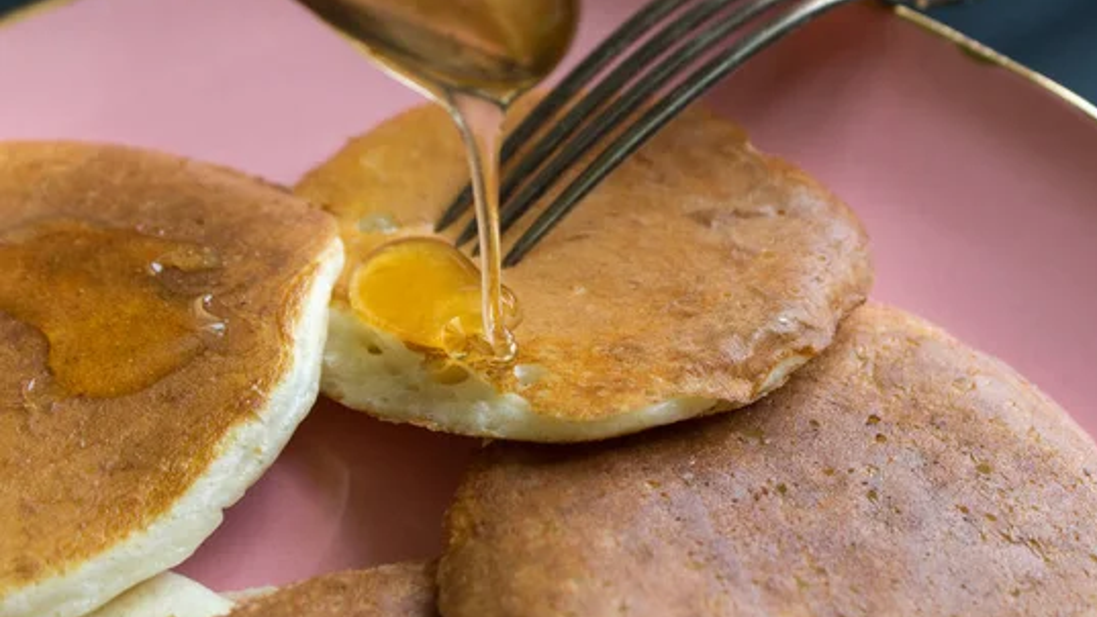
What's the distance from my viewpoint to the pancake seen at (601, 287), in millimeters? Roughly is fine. 284
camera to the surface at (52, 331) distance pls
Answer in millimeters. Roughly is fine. 272
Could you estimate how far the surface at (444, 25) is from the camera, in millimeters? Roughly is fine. 251
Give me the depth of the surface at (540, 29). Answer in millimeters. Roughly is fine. 248
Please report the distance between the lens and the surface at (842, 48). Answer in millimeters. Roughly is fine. 331
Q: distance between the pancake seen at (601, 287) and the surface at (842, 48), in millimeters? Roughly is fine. 75
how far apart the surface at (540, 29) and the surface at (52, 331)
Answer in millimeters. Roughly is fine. 86
